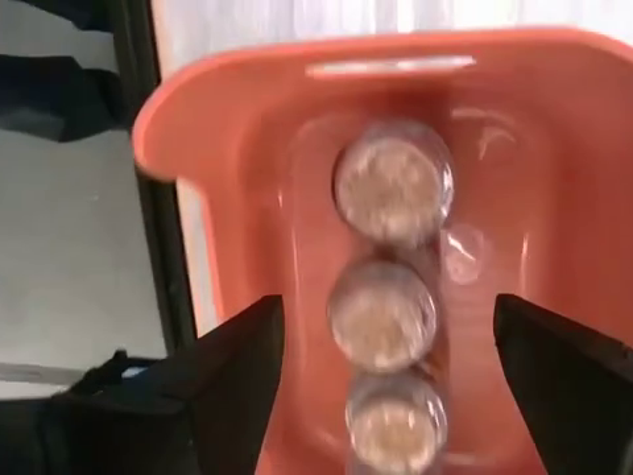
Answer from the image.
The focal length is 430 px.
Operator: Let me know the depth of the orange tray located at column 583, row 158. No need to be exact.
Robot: It's roughly 6 in from the lens.
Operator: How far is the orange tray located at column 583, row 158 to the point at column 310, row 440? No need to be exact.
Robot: Looks like 7 in.
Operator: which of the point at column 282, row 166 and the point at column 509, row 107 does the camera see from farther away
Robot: The point at column 282, row 166 is deeper.
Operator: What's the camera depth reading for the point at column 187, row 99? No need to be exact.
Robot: It's about 5 in away.
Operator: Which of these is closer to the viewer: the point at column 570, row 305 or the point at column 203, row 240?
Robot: The point at column 570, row 305 is the nearer one.
